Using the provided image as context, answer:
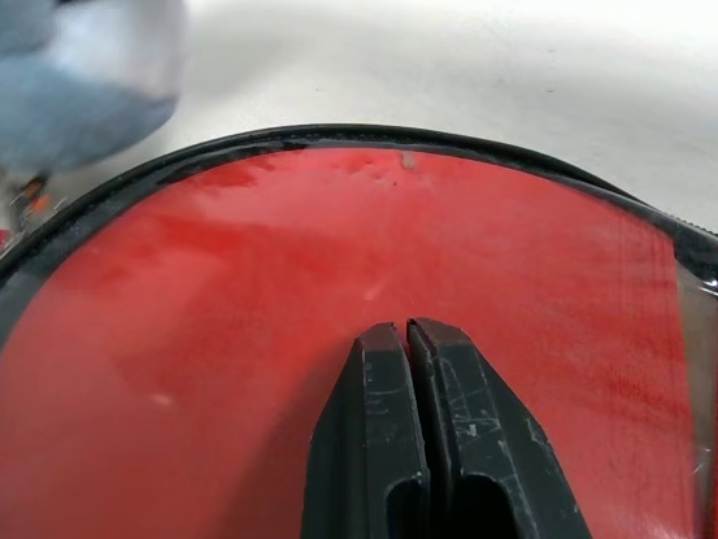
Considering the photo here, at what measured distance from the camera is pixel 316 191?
143 millimetres

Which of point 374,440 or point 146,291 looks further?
point 146,291

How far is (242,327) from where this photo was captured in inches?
4.46

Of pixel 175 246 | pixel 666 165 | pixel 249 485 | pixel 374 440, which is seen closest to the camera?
pixel 374 440

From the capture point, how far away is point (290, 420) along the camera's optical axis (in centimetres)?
10.1

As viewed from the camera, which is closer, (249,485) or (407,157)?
(249,485)

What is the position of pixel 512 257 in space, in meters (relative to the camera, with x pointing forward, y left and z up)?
(0.131, -0.039, 0.003)

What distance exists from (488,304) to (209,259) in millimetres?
68

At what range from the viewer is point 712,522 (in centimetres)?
8.8

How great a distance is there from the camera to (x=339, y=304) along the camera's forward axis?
120mm

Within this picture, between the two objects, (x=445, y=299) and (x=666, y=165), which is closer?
(x=445, y=299)

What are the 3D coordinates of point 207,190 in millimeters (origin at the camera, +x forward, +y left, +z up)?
(141, 42, 22)

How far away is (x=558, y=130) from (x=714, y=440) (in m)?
0.12

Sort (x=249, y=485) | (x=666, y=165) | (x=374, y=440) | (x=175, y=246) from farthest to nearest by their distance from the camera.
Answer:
(x=666, y=165), (x=175, y=246), (x=249, y=485), (x=374, y=440)

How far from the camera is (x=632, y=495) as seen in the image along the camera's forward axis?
0.09 metres

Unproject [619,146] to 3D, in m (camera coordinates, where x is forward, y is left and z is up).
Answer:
(0.183, -0.093, 0.044)

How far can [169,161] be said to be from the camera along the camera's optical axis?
5.81 inches

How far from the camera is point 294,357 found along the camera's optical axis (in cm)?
11.0

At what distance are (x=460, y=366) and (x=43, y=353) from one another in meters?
0.09

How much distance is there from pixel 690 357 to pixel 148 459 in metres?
0.11

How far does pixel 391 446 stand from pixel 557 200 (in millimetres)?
104

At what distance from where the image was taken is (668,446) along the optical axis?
0.10 metres
